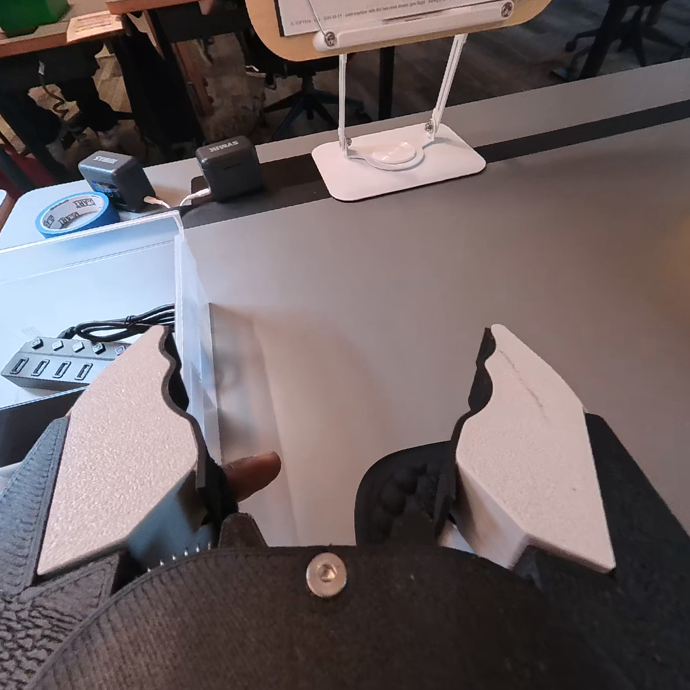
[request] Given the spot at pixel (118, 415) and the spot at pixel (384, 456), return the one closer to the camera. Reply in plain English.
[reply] The spot at pixel (118, 415) sits closer.
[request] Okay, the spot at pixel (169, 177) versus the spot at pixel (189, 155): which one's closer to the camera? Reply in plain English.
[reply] The spot at pixel (169, 177) sits closer.
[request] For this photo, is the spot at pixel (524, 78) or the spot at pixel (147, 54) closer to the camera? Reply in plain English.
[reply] The nearer one is the spot at pixel (147, 54).
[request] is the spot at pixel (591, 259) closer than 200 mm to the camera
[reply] No
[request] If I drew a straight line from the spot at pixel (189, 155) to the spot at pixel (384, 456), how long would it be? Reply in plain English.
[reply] Estimated: 2156 mm.
